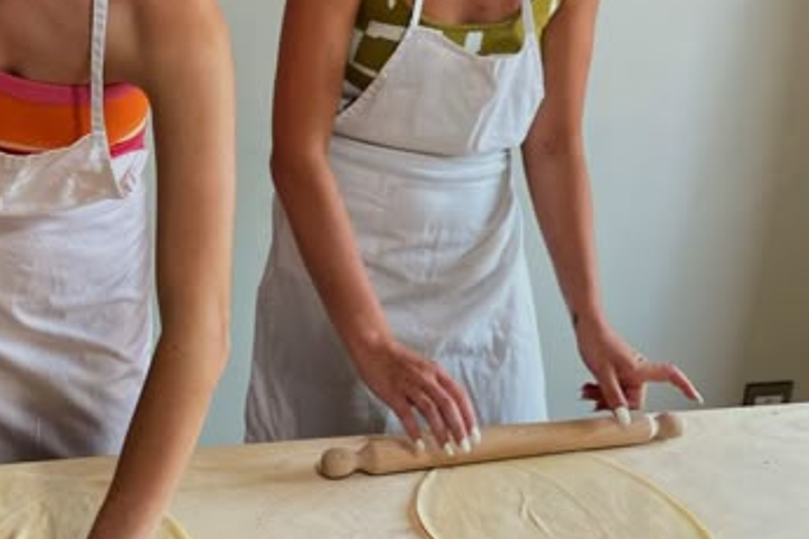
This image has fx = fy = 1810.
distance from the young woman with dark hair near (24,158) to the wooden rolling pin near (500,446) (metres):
0.62
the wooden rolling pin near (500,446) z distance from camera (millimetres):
2021
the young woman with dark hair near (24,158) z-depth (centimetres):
199
